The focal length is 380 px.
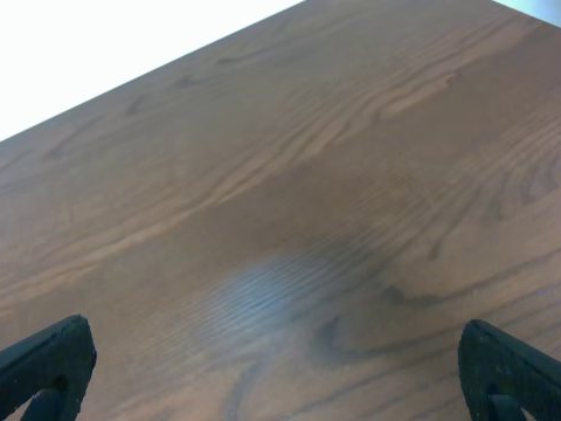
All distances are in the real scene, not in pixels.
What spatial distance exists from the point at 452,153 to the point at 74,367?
410mm

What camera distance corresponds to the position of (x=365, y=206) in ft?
1.285

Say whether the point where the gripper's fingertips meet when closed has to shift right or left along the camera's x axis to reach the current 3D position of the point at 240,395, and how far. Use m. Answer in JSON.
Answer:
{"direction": "left", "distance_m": 0.030}

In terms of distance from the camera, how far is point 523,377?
73 millimetres

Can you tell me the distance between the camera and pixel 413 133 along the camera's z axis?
0.440 meters

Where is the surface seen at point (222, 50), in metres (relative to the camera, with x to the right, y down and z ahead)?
(-0.099, -0.271, 0.640)

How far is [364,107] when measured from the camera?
1.589ft

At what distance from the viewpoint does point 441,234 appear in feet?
1.168

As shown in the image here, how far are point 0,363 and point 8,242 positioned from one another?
0.493 meters

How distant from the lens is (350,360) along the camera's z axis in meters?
0.305

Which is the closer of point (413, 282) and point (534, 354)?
point (534, 354)

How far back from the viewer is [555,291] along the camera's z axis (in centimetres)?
30.5

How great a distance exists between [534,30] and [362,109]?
26.1 centimetres

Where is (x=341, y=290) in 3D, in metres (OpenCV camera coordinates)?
(0.055, 0.072, 0.342)

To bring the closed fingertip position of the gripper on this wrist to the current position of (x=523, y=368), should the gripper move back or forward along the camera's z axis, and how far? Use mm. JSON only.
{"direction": "back", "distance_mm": 22}

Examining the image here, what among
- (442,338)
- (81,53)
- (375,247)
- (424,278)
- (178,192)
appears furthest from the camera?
(81,53)

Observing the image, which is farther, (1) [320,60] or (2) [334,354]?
(1) [320,60]

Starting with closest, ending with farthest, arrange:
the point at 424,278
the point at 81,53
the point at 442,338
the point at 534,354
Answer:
the point at 534,354 → the point at 442,338 → the point at 424,278 → the point at 81,53

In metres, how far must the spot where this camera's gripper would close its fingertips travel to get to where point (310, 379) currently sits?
0.232

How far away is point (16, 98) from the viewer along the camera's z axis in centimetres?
59.4

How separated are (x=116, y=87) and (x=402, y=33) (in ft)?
1.560

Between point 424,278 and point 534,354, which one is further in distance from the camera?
point 424,278

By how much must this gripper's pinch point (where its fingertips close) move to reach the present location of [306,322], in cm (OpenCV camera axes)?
(2.5, 6.3, 23.6)

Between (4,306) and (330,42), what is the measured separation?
559mm

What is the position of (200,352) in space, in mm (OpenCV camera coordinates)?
(-71, 125, 333)

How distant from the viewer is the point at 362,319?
1.059 ft

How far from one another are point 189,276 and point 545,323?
309 millimetres
